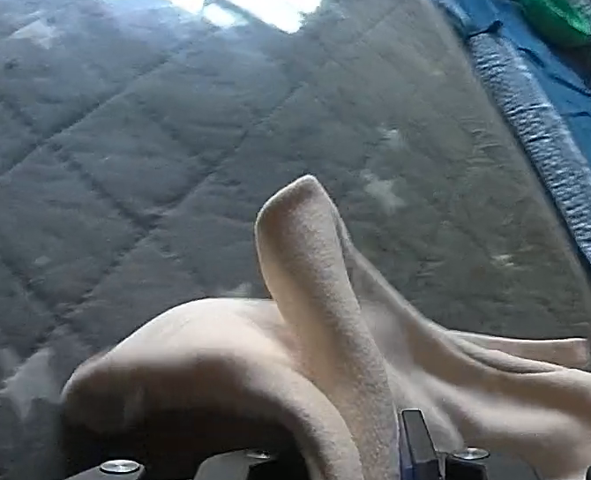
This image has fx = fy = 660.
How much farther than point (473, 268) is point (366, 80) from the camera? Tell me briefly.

About 54 mm further away.

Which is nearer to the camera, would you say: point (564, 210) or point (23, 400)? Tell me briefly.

Point (23, 400) is nearer.

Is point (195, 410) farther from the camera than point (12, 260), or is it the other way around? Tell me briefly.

Point (12, 260) is deeper.

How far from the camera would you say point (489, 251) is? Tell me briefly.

Looks like 366 mm.

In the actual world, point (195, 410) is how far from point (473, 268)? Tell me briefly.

About 227 mm.

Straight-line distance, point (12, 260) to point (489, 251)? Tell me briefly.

About 262 mm, straight-line.

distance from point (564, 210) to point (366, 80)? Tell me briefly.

Around 1101 mm.

